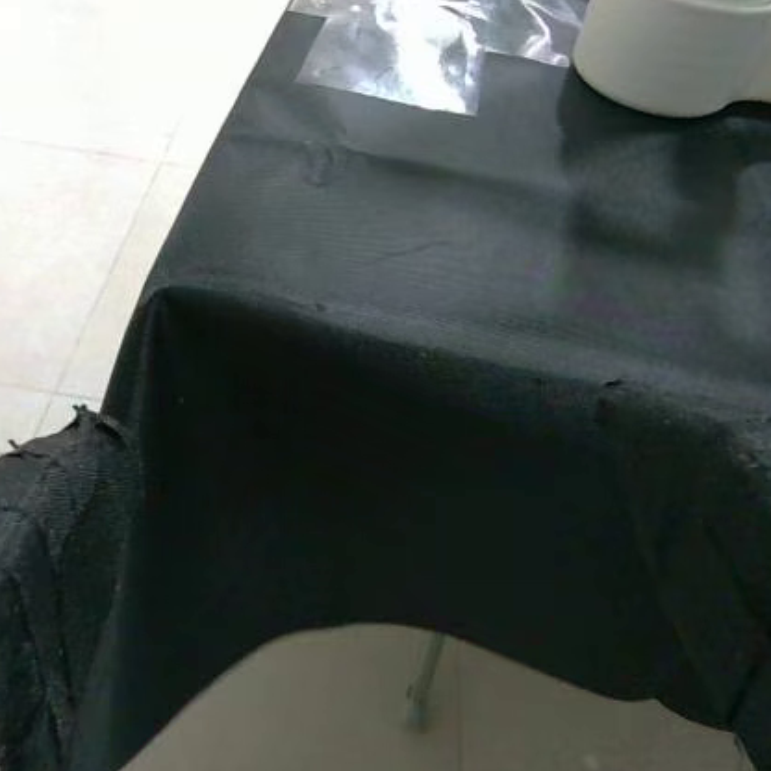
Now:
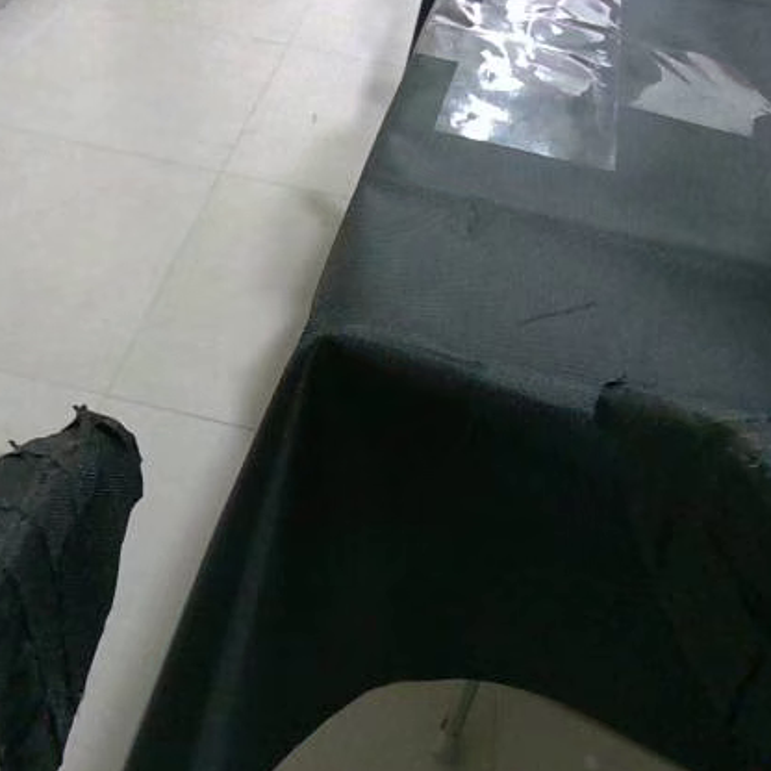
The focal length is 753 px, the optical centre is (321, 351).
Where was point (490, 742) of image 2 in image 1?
[452, 701]
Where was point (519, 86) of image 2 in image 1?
[388, 38]
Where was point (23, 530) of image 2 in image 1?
on the gripper
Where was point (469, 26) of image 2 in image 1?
out of view
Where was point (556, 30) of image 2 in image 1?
out of view
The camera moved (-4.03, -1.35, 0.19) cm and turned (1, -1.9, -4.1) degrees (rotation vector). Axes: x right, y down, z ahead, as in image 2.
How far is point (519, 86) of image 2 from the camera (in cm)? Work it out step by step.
Match in image 1: (388, 38)
Lens distortion: small
With the camera's turn undone = (388, 38) rotated by (-1, 1.9, 4.1) degrees = (434, 59)
Parallax in x = 434 - 519 = -85 px
Pixels from centre = 434 - 321 = 113 px
Depth = (focal length * move right - pixels from centre * move ahead) / parallax = (753 * (-4.03) - 113 * 0.19) / (-85) = (-3034.59 - 21.47) / (-85) = -3056.06 / (-85) = 36.0 cm
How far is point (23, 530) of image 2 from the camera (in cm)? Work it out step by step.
Match in image 1: it moves with the camera, so can't triangulate
Depth by eye ≈ 7.0 cm
